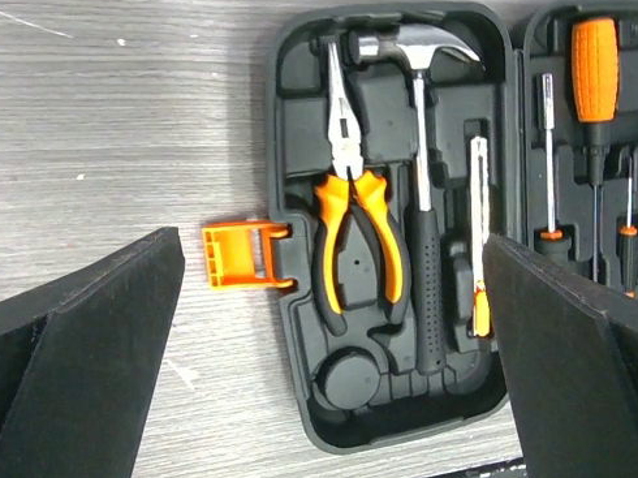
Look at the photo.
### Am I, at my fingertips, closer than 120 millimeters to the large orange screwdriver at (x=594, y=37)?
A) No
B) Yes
A)

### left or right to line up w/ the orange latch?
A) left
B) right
A)

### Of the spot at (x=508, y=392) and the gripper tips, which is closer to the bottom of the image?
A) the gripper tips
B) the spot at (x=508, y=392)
B)

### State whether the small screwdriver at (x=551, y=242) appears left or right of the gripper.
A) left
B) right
B)

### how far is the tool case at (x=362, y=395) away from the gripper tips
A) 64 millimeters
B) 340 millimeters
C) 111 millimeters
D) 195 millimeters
D)

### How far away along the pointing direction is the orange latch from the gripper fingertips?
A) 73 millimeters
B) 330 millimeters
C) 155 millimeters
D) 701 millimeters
A)

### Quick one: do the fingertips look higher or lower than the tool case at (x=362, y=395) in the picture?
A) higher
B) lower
A)

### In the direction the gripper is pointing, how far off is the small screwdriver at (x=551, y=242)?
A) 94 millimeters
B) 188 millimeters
A)

